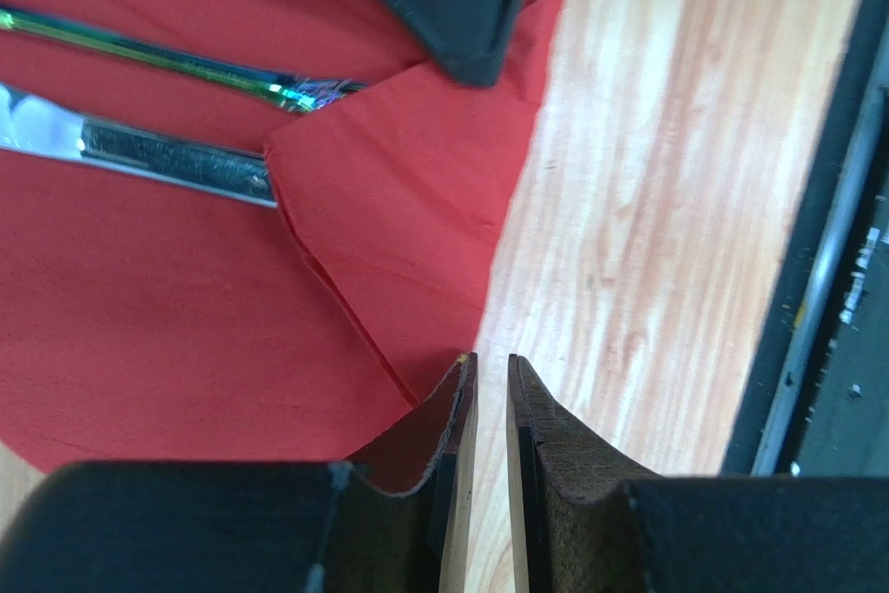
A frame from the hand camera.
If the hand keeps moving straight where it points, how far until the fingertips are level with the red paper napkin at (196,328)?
about 0.7 centimeters
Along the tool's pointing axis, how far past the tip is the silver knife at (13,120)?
about 3.1 centimeters
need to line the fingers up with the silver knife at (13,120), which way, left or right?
left
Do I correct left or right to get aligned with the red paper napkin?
left
